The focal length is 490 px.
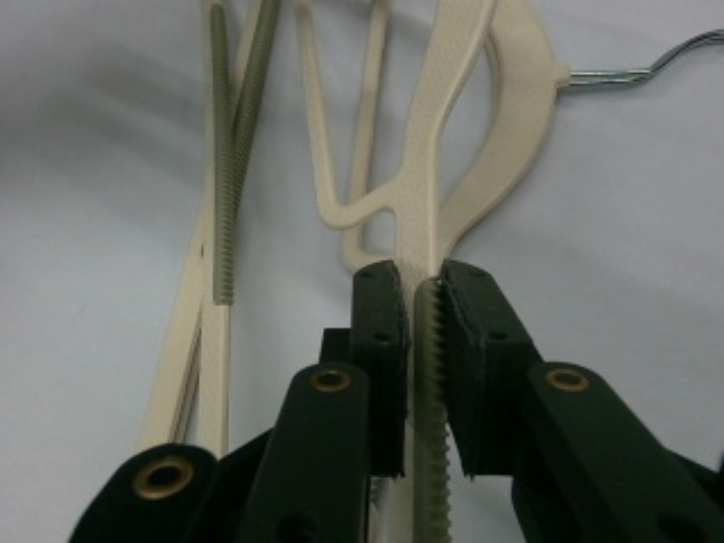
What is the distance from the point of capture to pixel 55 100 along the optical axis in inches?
9.48

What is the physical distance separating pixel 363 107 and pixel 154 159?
92 mm

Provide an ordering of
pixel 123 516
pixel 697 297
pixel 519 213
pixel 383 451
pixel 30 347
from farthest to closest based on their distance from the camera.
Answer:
1. pixel 30 347
2. pixel 519 213
3. pixel 697 297
4. pixel 383 451
5. pixel 123 516

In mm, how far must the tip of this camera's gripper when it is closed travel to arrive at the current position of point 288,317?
71

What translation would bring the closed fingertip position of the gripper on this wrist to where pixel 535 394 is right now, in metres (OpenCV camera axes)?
(0.011, 0.010, -0.047)

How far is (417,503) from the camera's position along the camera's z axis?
82 mm

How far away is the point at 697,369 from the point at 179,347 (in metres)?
0.164

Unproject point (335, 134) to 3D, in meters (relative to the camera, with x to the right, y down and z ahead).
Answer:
(-0.010, -0.054, 0.196)

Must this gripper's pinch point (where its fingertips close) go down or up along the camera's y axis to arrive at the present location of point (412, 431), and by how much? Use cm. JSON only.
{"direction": "down", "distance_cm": 2.2}

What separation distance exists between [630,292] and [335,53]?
151 millimetres

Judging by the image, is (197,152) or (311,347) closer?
(311,347)

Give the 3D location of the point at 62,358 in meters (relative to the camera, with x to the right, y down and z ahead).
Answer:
(-0.112, 0.033, 0.185)

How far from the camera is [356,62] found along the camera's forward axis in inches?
8.18

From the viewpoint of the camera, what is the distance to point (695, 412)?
133 mm

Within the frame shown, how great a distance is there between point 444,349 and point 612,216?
0.334 feet

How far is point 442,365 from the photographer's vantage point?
89 mm

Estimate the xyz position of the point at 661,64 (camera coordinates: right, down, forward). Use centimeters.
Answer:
(10.9, -7.5, 17.4)

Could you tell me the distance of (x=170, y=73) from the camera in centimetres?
23.0

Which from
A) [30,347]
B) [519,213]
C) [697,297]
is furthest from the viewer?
[30,347]

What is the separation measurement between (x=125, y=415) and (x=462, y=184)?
0.465 ft

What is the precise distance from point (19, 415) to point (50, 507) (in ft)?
0.123

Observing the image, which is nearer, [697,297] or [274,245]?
[697,297]

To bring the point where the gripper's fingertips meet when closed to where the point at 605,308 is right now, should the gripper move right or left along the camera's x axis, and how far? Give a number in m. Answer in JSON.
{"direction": "right", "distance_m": 0.063}

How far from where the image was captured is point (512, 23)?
0.196m

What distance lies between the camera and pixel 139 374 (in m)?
0.176

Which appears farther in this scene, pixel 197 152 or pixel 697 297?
pixel 197 152

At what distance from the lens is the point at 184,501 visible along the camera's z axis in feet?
0.172
